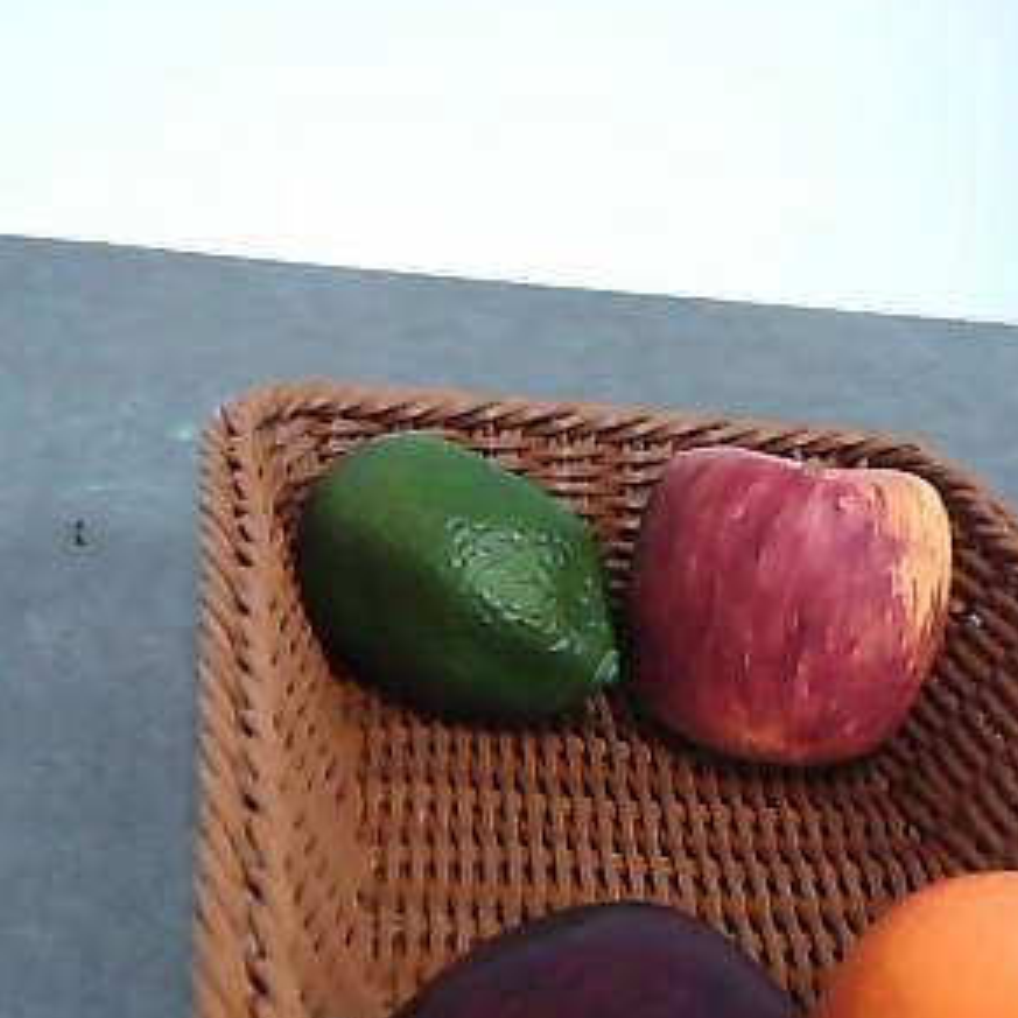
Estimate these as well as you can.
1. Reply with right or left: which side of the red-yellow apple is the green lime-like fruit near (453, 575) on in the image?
left
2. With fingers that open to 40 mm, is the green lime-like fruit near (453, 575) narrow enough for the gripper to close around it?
nope
